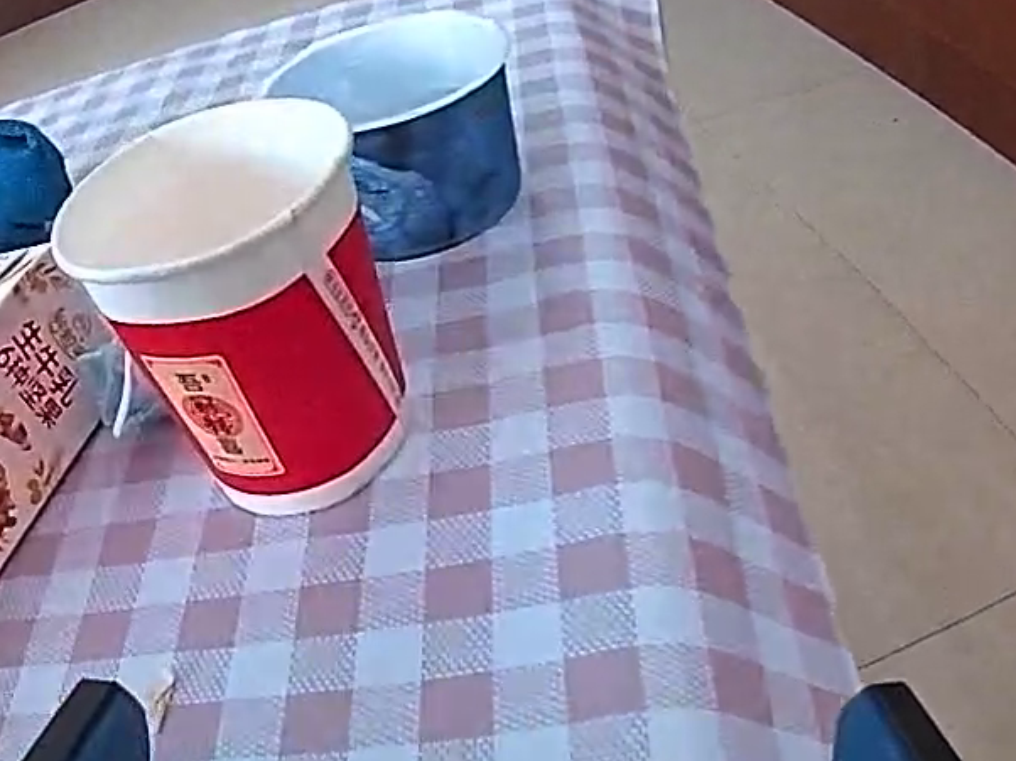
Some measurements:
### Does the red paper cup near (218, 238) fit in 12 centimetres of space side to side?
Yep

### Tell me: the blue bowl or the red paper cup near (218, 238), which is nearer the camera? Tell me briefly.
Going with the red paper cup.

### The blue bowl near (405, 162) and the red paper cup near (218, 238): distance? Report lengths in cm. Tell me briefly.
~10.1 centimetres

